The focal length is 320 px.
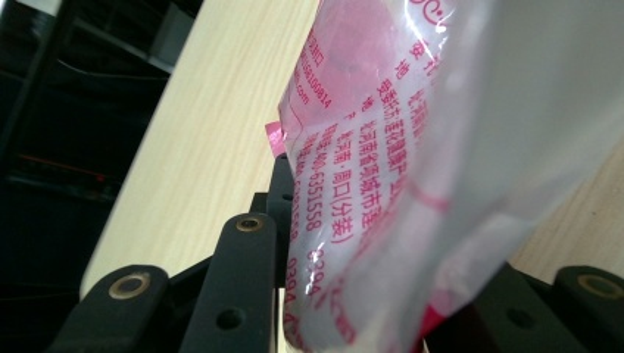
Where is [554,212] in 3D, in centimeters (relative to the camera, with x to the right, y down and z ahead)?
(8.8, 1.3, 11.5)

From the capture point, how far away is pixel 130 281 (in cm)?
6.1

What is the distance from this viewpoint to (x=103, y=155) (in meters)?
1.562

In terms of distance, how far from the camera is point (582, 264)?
107 millimetres

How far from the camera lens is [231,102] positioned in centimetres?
30.1

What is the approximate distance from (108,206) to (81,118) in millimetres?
410

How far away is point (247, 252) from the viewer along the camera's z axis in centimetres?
6.8

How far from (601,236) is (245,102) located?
25.2cm

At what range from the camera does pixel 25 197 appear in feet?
3.737

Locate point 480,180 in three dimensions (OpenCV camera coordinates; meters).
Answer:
(0.030, 0.001, 0.057)

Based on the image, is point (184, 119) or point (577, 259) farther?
point (184, 119)

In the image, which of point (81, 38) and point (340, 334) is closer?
point (340, 334)

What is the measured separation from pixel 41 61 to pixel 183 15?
71.7cm

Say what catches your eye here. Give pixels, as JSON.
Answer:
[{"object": "plastic packet", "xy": [383, 183]}]

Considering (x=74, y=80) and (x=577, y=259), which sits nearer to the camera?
(x=577, y=259)

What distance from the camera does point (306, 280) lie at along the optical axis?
0.075m

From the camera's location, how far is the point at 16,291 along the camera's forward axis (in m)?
1.117

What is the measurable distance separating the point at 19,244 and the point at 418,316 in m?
1.521
